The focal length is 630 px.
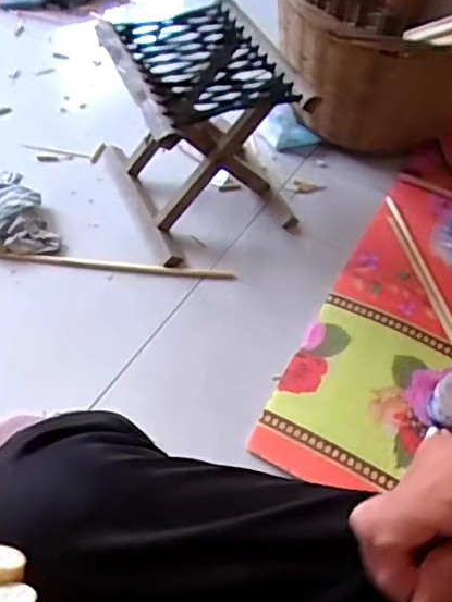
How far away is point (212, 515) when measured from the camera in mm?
310

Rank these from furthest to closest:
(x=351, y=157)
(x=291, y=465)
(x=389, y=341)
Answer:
(x=351, y=157) → (x=389, y=341) → (x=291, y=465)

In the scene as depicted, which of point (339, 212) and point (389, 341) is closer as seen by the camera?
point (389, 341)

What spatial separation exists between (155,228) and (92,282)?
124mm

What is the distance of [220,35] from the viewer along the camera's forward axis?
2.809ft

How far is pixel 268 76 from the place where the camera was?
32.06 inches

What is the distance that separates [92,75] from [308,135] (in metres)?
0.424

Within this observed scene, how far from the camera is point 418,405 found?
0.819m

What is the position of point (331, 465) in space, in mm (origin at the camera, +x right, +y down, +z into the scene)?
(124, 194, 764)

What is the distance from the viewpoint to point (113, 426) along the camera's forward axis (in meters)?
0.356

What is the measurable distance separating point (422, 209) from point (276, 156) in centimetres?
25.3

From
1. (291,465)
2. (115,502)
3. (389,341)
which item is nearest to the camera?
(115,502)

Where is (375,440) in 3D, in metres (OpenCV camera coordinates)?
(0.182, 0.170, 0.790)

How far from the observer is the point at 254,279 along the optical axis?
0.951 m

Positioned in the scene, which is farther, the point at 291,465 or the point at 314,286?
the point at 314,286

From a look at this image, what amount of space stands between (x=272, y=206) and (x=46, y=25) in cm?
63.7

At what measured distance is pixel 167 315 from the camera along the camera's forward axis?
0.933 metres

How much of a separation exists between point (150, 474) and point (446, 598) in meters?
0.141

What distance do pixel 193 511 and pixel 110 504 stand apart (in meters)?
0.040

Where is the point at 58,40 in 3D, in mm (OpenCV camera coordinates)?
(-327, -507, 1193)

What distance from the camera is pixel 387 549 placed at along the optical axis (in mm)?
260

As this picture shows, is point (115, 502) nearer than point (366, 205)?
Yes

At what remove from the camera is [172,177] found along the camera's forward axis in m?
1.058
